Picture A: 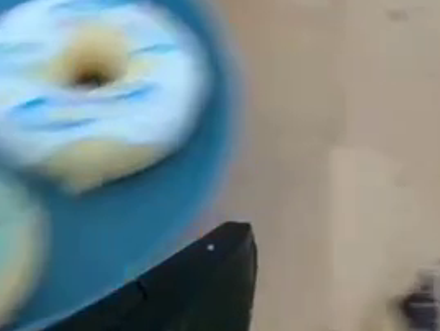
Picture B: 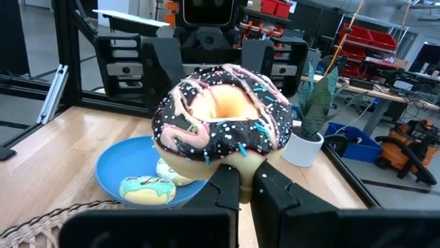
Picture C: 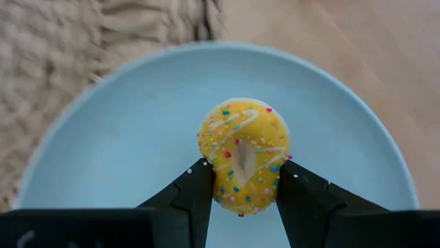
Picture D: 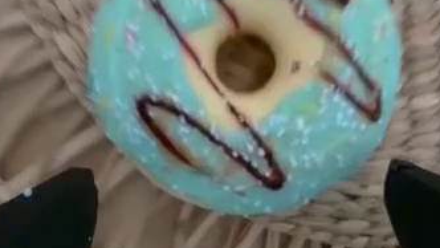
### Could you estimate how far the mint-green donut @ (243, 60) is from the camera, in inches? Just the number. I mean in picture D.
4.2

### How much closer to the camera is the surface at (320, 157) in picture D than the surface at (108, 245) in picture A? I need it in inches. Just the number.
3.1

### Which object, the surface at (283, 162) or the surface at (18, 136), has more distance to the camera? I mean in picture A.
surface at (283, 162)

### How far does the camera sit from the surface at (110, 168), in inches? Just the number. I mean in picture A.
7.4

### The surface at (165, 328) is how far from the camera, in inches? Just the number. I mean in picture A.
2.6

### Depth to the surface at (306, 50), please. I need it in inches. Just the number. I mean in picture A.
10.4

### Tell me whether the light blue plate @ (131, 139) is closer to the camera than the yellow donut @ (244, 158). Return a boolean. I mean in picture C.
false

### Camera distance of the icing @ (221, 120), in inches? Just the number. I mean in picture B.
4.0

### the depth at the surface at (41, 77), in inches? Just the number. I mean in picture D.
5.0

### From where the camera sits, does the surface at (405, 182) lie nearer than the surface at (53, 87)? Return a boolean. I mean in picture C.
true

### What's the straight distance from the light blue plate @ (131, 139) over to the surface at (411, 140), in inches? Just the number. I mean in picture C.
5.7

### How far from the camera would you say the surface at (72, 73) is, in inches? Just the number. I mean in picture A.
7.6

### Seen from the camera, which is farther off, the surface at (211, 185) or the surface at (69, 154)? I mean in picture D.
surface at (69, 154)

